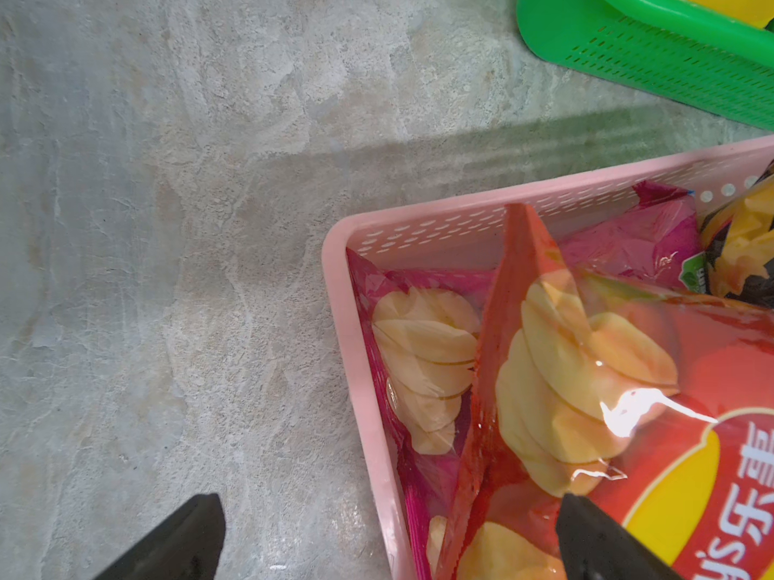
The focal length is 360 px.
How far do I shift left or right to line up with the magenta bag located at <418, 307>?
=> Right by 1.2 centimetres.
how much further does the gripper need to advance to be level with the orange-red bag located at <732, 422>
=> 1.7 centimetres.
Please estimate how far the magenta bag located at <418, 307> lies ahead of the gripper tips along its pointing axis.
[A] 8.9 centimetres
[B] 19.0 centimetres
[C] 4.2 centimetres
[D] 40.6 centimetres
=> [A]
Sideways distance, fingertips to the orange-red bag located at <732, 422>?
[A] right by 9.9 centimetres
[B] left by 9.9 centimetres
=> [A]
What translation of the gripper, in its own frame, lands the fingertips on the green basket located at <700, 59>?
[A] left by 21.3 centimetres, down by 11.4 centimetres, forward by 23.2 centimetres
[B] right by 21.3 centimetres, down by 11.4 centimetres, forward by 23.2 centimetres
[C] left by 21.3 centimetres, up by 11.4 centimetres, forward by 23.2 centimetres
[D] right by 21.3 centimetres, up by 11.4 centimetres, forward by 23.2 centimetres
=> [D]
I'd like to know the vertical offset, gripper frame, from my fingers' line to the magenta bag located at <418, 307>.
=> Up by 0.7 centimetres.
In its own camera frame, must the tool tip rise or drop to point straight at the orange-red bag located at <732, 422>?
[A] down
[B] up
=> [B]
